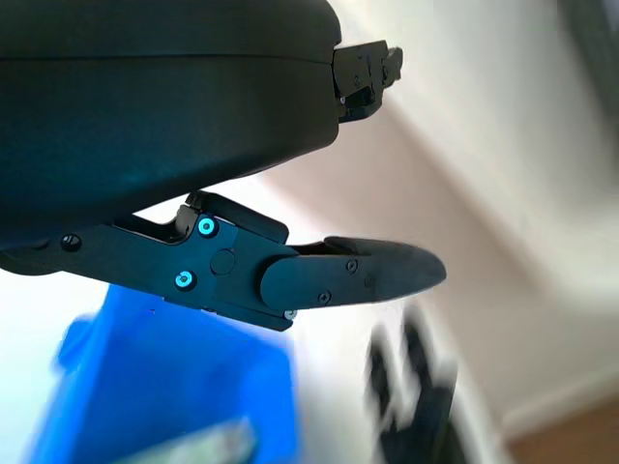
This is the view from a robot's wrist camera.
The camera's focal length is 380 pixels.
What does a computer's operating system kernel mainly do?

It manages the hardware and shares resources such as memory and processor time among programs.

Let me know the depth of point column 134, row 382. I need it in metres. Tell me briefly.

It's about 0.268 m away.

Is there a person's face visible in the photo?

No, there is no face in view.

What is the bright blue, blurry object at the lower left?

A blue box or bin

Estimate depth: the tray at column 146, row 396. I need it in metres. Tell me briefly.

Around 0.275 m.

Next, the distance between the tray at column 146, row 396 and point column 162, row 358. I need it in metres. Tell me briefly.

The distance is about 0.028 m.

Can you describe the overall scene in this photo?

Dark mechanical gripper parts with visible screws fill the upper left and reach toward the middle. Behind them, out of focus, are a bright blue container on a white surface, another dark fingered shape, and pale walls. A patch of brown shows in the bottom right corner.

